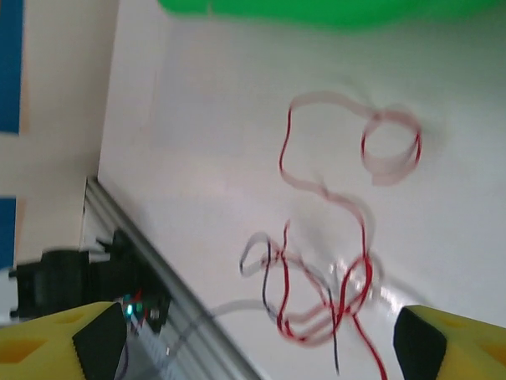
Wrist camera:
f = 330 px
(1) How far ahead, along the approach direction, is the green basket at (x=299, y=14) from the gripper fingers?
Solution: The along-axis distance from the fingertips to the green basket at (x=299, y=14) works out to 0.095m.
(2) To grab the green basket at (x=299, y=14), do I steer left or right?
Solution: With respect to the fingers, the green basket at (x=299, y=14) is located on the right.
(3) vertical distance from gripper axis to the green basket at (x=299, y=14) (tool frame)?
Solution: The TCP, moving up or down in the tool frame to center on the green basket at (x=299, y=14), needs to go 0.081m up.
